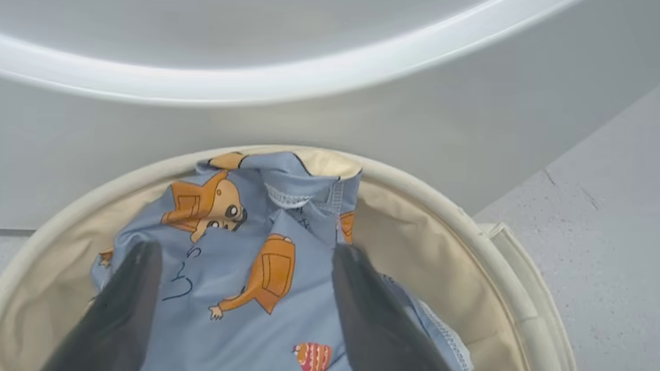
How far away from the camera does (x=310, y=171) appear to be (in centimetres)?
25.8

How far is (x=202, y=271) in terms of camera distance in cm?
21.4

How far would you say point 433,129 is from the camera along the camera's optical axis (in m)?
0.305

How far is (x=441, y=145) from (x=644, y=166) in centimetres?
49.7

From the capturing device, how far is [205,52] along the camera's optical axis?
0.793 feet

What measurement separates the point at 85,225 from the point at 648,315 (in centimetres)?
62.7

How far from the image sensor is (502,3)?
0.228m

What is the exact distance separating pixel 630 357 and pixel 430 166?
378 mm

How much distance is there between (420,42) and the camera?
0.244 meters

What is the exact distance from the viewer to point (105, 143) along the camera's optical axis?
27.6cm

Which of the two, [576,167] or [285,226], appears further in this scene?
[576,167]

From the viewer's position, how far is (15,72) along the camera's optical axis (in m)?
0.212

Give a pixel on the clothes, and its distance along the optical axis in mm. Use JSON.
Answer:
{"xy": [246, 358], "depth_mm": 202}

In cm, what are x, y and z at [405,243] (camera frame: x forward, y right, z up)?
(33.1, 5.4, -4.3)

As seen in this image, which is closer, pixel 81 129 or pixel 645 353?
pixel 81 129

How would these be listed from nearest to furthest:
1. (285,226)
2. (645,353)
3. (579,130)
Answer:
(285,226) < (579,130) < (645,353)

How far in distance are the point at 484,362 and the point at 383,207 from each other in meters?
0.119

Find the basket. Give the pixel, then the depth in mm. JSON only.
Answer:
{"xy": [450, 251], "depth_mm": 306}

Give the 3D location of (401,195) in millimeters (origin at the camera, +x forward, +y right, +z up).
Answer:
(305, 47, -7)
